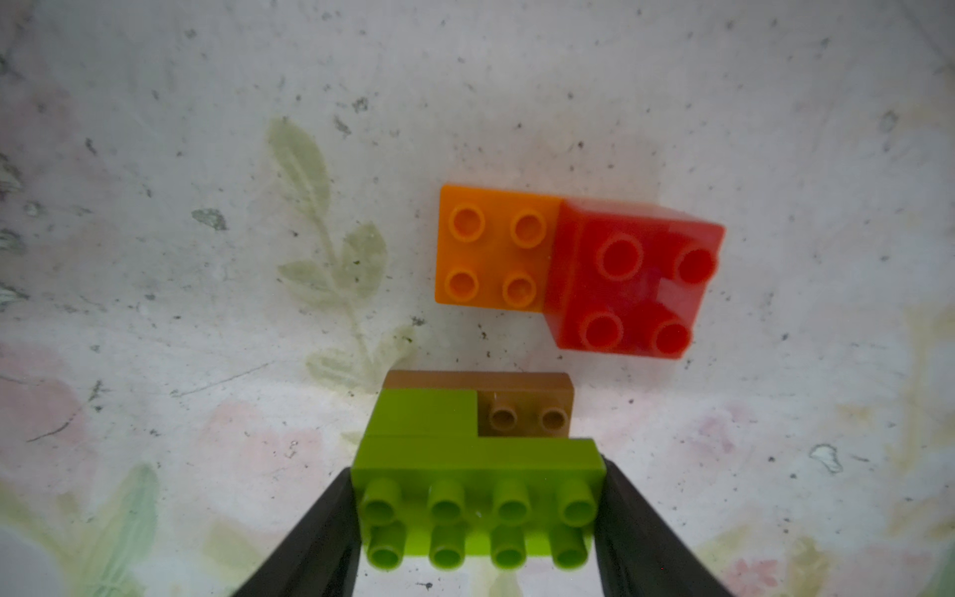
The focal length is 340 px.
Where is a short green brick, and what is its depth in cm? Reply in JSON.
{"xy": [426, 413], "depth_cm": 10.0}
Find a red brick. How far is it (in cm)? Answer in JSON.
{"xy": [635, 279], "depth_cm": 7.4}
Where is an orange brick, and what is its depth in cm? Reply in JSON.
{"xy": [490, 247], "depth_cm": 9.1}
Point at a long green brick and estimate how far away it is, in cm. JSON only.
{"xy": [477, 460], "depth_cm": 8.4}
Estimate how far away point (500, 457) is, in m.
0.085
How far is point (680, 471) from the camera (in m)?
0.134
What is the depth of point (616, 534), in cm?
7.7
